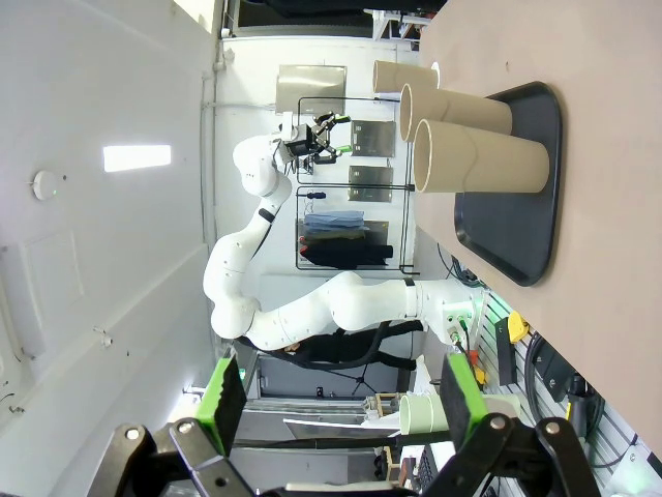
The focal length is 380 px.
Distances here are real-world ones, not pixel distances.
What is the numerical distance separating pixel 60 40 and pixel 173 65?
1833 millimetres

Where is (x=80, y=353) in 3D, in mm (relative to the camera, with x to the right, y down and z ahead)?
(-1601, 599, 1904)

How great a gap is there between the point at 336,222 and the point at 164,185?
81.25 inches

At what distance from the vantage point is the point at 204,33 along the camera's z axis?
3.923 metres

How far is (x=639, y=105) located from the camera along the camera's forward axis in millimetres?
233

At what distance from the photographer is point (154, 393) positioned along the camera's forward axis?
9.794 ft

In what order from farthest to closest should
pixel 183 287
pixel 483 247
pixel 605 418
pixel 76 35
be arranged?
pixel 183 287
pixel 76 35
pixel 483 247
pixel 605 418

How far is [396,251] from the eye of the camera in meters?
4.678

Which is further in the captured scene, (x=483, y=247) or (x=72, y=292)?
(x=72, y=292)

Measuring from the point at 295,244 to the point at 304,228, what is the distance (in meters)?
0.251

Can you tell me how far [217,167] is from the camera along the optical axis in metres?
4.691

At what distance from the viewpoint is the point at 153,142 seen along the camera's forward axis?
118.10 inches

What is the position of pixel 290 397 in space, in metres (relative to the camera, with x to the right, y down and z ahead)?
(-0.650, 1.931, 4.924)

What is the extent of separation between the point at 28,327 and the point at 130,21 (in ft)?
7.738

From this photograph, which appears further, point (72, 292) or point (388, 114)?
point (388, 114)

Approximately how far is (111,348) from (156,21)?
9.250 feet

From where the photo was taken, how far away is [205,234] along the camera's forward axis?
461.1 cm

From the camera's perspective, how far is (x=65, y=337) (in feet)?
5.913

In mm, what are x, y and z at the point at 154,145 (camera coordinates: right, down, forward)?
(-1651, -1010, 3023)

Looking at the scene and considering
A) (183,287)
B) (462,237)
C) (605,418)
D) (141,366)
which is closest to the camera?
(605,418)

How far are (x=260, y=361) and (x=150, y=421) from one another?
2170mm

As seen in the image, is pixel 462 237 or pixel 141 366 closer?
pixel 462 237

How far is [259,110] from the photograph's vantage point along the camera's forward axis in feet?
14.938
